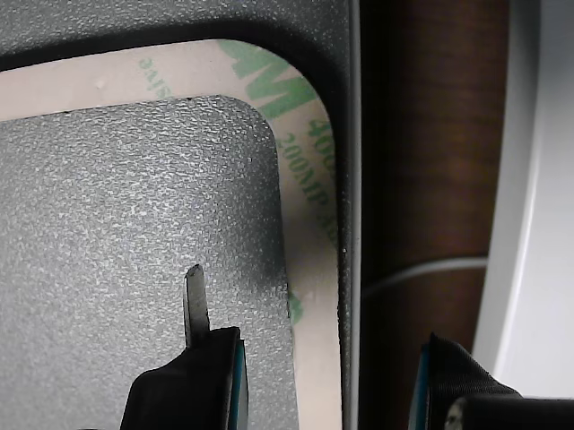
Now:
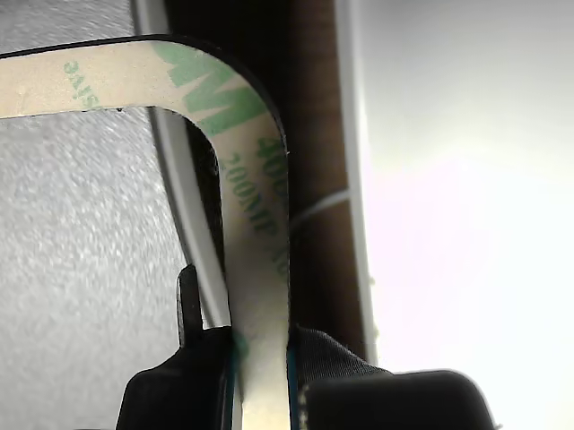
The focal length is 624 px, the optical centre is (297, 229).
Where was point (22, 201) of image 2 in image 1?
[173, 266]
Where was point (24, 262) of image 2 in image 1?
[156, 329]
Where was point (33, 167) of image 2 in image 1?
[198, 233]
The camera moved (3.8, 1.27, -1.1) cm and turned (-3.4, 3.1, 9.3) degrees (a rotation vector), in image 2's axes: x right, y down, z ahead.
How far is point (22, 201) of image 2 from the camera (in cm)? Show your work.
In image 1: (173, 266)
Lens distortion: too large to triangulate
Depth ≈ 14.8 cm
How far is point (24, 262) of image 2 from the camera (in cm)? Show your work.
In image 1: (156, 329)
Lens distortion: too large to triangulate
Depth ≈ 15.8 cm
